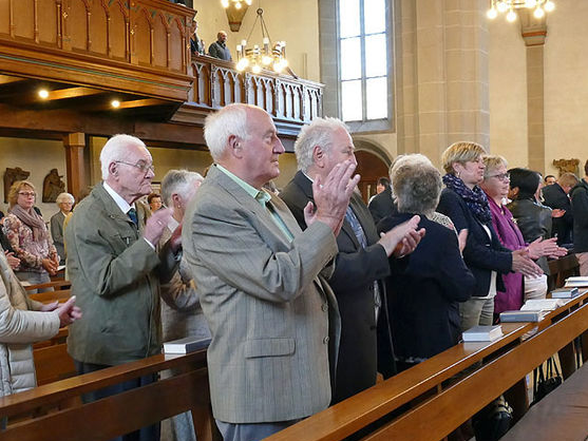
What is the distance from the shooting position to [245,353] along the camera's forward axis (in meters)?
2.15

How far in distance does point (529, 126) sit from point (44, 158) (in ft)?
30.7

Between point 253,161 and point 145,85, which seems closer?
point 253,161

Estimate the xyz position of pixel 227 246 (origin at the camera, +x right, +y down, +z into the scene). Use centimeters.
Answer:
(-18, 7, 215)

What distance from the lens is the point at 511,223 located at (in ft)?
14.6

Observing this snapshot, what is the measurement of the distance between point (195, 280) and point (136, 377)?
0.74 meters

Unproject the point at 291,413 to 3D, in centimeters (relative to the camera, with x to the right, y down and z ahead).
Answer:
(-1, 51, 215)

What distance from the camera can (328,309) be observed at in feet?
8.44

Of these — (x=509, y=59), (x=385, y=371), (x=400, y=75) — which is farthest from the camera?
(x=509, y=59)

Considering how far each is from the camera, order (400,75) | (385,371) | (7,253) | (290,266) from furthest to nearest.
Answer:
(400,75) → (7,253) → (385,371) → (290,266)

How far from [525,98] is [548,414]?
556 inches

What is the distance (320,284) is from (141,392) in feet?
2.62

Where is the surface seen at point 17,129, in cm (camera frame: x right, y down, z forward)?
(-361, -119, 1068)

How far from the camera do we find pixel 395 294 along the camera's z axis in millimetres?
3530

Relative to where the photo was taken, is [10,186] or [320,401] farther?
[10,186]

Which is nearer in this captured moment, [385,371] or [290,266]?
[290,266]

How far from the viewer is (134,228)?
3.24m

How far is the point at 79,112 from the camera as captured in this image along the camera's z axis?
437 inches

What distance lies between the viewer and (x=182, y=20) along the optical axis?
10666 mm

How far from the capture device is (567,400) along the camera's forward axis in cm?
337

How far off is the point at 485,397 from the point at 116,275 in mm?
1405

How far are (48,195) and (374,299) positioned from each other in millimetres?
10488

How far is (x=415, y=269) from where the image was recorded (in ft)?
11.0
